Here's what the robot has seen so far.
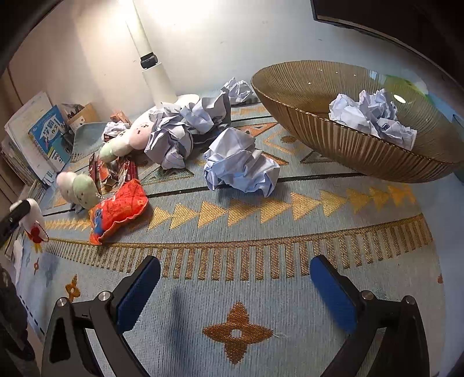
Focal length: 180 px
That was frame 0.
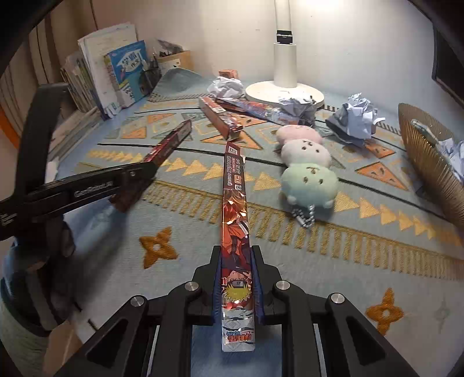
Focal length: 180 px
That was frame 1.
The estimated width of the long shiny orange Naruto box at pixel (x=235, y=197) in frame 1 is 2 centimetres.
